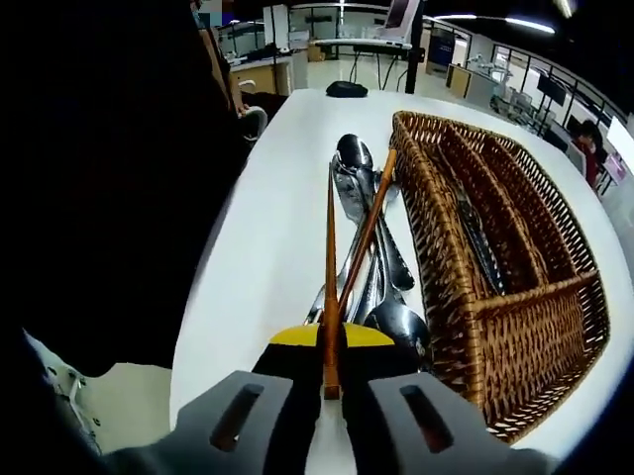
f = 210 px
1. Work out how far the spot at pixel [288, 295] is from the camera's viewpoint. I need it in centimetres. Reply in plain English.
From where the picture was taken, the spot at pixel [288, 295] is about 14.7 centimetres away.
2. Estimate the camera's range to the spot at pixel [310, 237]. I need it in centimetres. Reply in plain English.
Relative to the camera, the spot at pixel [310, 237] sits at a depth of 17.9 centimetres.
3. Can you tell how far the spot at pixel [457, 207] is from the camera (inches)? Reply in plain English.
Seen from the camera, the spot at pixel [457, 207] lies at a depth of 7.4 inches.
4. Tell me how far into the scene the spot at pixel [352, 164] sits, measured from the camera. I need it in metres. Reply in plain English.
From the lens, the spot at pixel [352, 164] is about 0.222 metres away.
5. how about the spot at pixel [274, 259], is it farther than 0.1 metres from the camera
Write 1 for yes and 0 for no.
1
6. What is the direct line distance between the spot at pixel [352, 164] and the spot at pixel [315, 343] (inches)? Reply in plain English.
The vector from the spot at pixel [352, 164] to the spot at pixel [315, 343] has a length of 7.4 inches.
